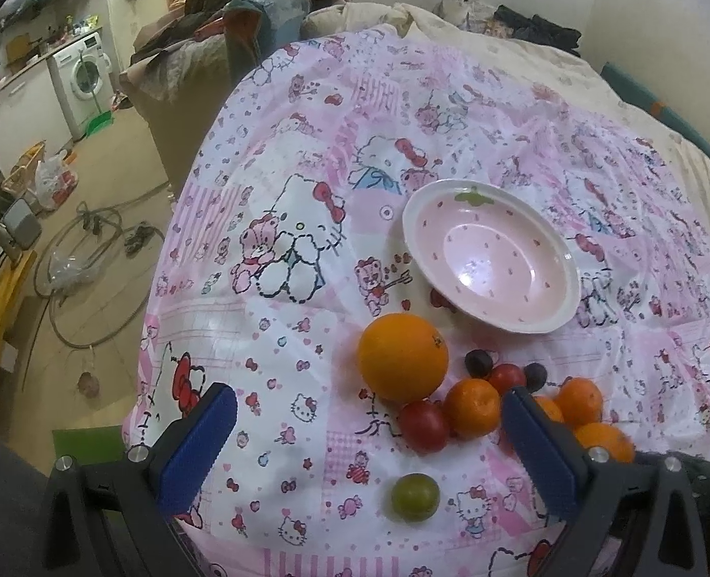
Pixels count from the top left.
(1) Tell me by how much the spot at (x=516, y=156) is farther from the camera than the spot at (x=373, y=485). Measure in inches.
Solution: 9.0
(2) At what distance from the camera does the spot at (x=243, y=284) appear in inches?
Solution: 9.3
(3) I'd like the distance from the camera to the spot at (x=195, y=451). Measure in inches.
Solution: 2.8
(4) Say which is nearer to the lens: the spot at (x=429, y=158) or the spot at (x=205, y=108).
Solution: spot at (x=429, y=158)
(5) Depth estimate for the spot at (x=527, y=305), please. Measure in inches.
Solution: 10.7
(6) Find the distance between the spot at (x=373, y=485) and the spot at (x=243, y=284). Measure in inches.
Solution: 6.9
